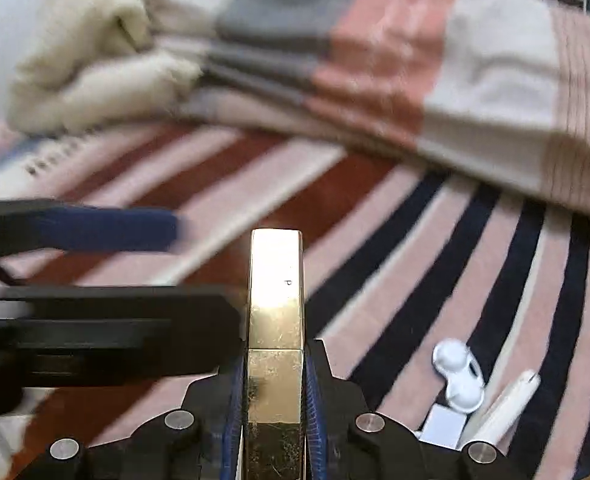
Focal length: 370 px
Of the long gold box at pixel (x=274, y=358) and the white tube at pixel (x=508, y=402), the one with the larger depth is the white tube.
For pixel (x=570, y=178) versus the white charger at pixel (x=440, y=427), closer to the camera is the white charger at pixel (x=440, y=427).
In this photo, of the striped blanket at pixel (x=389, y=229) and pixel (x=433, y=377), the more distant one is the striped blanket at pixel (x=389, y=229).
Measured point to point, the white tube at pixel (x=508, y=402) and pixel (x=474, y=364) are 0.051 m apart.
